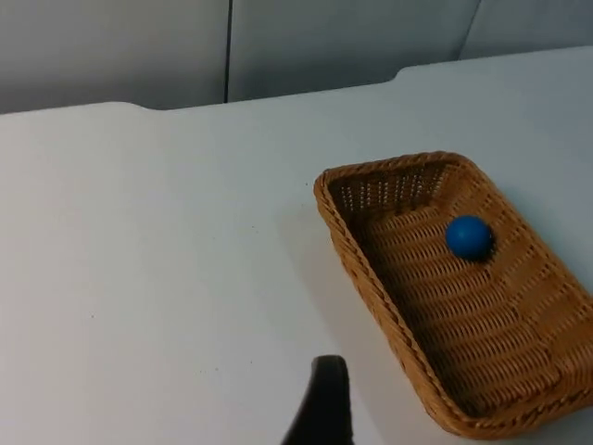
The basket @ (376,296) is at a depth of 49 centimetres.
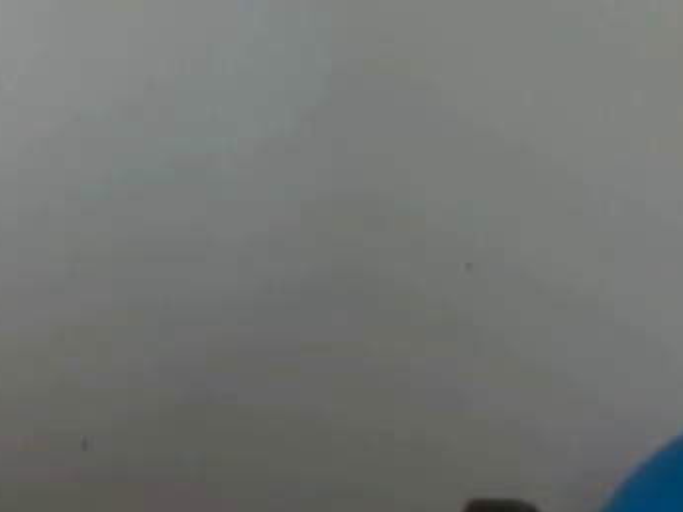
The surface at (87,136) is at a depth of 13 centimetres.
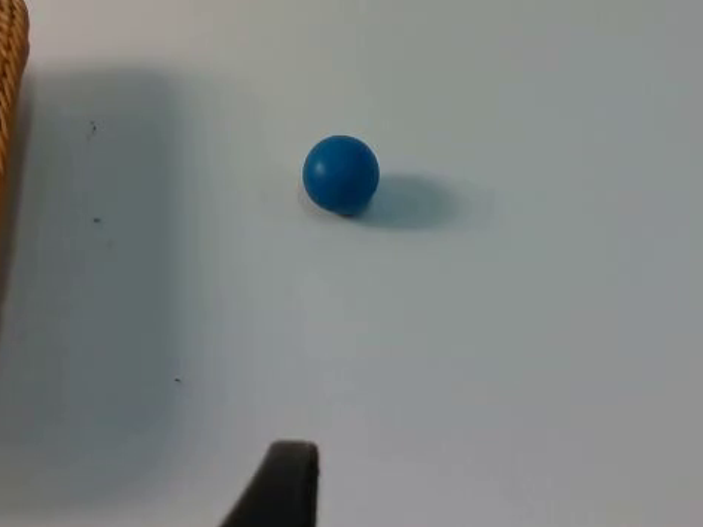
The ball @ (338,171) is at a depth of 47 centimetres.
